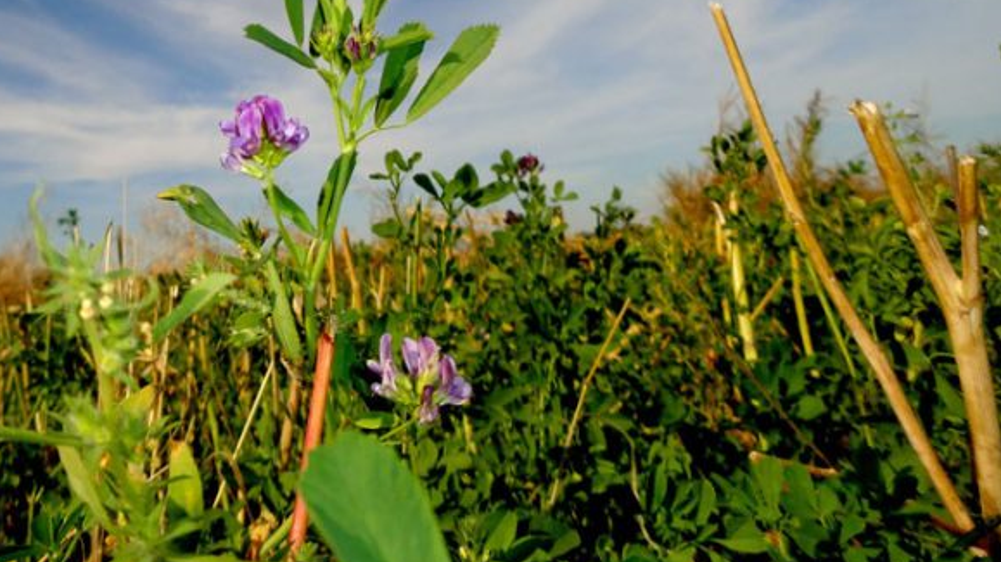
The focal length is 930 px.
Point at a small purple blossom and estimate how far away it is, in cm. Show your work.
Location: (419, 377)
Opposite edges: (370, 360), (467, 402)
Size in pixels = √((467 − 370)² + (402 − 360)²) = 106 px
True size ≈ 3.0 cm
Depth = focal length × true size / size in pixels = 930 × 3.0 / 106 = 26.3 cm
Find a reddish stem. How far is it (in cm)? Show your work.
Location: (313, 431)
Opposite edges: (293, 555), (329, 329)
Size in pixels = √((329 − 293)² + (555 − 329)²) = 229 px
True size ≈ 5.1 cm
Depth = focal length × true size / size in pixels = 930 × 5.1 / 229 = 20.7 cm
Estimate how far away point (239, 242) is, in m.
0.229
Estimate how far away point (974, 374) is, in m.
0.213
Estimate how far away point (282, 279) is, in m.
0.223
